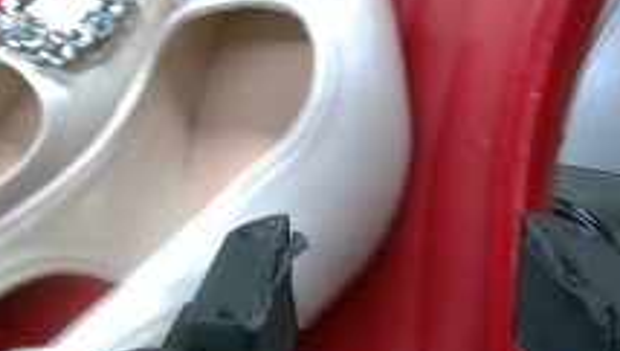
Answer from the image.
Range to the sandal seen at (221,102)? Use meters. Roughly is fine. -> 0.21
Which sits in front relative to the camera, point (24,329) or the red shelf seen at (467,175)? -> red shelf seen at (467,175)
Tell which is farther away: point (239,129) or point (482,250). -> point (239,129)
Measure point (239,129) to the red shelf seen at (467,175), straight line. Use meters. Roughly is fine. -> 0.08
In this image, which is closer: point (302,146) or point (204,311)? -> point (204,311)
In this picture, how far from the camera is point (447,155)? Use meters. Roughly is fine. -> 0.17
